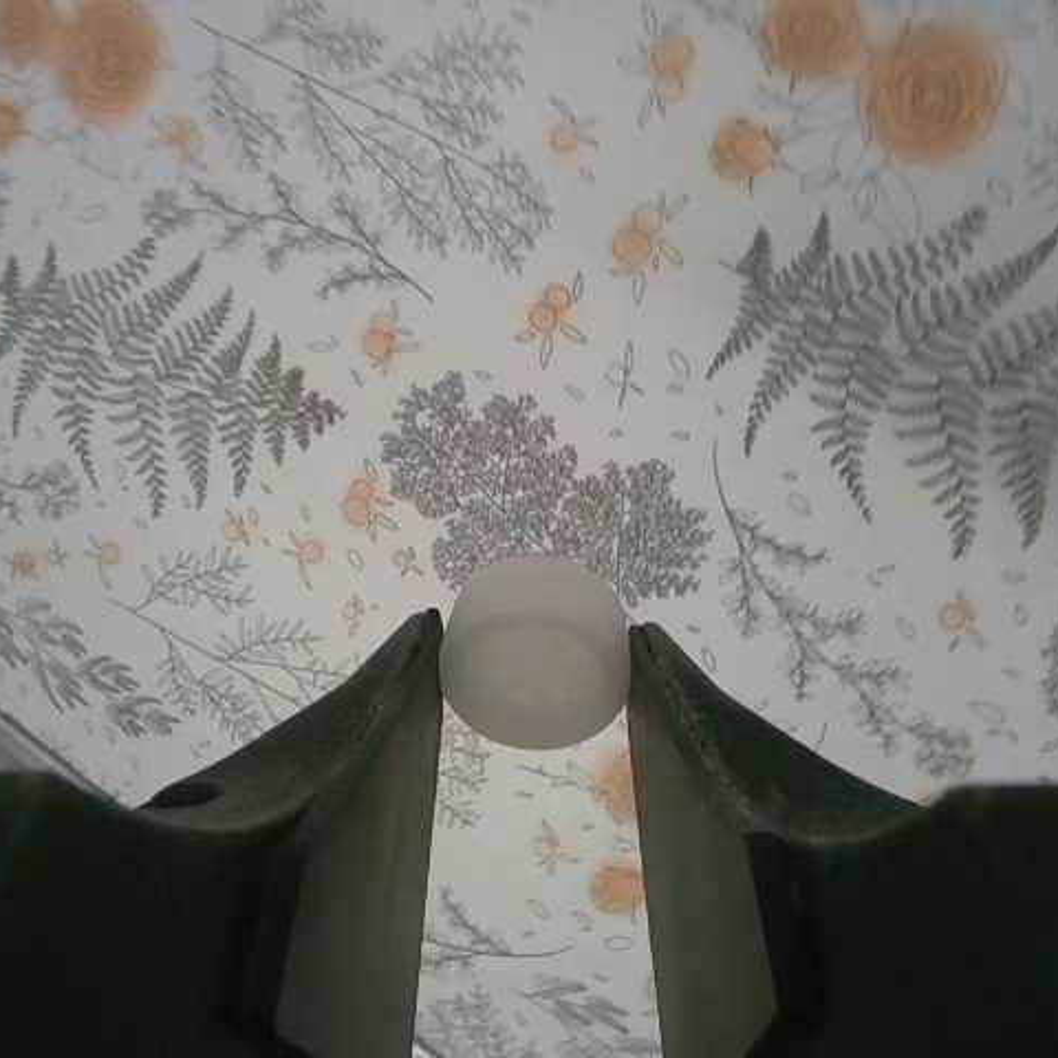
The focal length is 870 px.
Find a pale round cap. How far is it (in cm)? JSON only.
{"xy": [536, 640], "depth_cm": 13.3}
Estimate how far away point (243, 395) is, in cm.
32.3
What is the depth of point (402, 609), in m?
0.315
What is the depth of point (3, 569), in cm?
35.7
